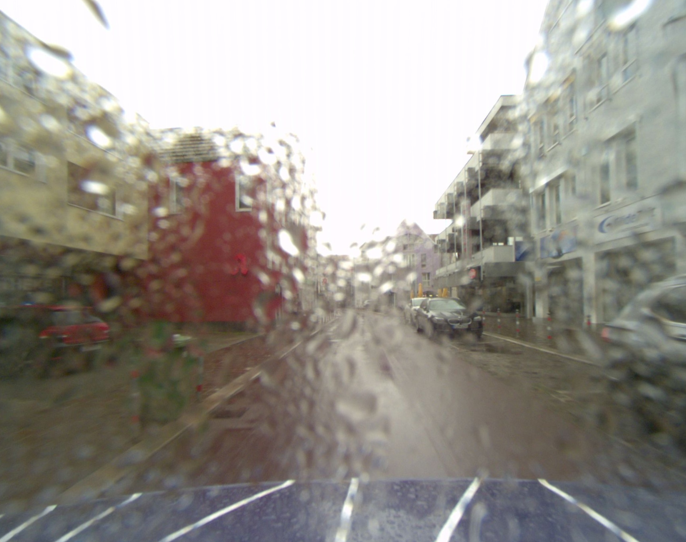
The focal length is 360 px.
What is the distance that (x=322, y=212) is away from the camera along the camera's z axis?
32849mm

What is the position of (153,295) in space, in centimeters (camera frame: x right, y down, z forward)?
(-926, 122, 1825)

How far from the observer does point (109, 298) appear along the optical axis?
18.2m

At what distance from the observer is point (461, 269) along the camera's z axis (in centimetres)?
2746

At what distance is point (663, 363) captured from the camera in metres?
3.11

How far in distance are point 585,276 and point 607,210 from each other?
2.51 metres

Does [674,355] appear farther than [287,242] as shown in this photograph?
No

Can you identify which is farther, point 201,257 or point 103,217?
point 201,257

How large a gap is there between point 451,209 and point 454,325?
2447 centimetres

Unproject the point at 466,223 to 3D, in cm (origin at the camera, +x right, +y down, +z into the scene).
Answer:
(890, -335, 2603)

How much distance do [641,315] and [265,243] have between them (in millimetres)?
15807

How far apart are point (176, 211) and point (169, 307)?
15.8ft

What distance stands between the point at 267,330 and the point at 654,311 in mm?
15790

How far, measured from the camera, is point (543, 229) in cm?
1747

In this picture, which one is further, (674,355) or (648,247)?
(648,247)

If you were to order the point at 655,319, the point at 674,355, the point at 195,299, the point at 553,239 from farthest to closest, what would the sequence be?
the point at 195,299 → the point at 553,239 → the point at 655,319 → the point at 674,355

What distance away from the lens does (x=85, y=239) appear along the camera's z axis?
587 inches

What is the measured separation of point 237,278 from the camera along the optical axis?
698 inches

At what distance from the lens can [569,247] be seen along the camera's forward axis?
14.8 metres

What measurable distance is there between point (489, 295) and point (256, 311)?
61.3 feet

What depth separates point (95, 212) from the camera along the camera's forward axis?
15.5m

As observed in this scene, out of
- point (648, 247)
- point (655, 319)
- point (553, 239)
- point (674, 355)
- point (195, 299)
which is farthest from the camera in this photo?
point (195, 299)

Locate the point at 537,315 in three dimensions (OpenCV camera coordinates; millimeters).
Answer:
(9579, 2169, 17439)
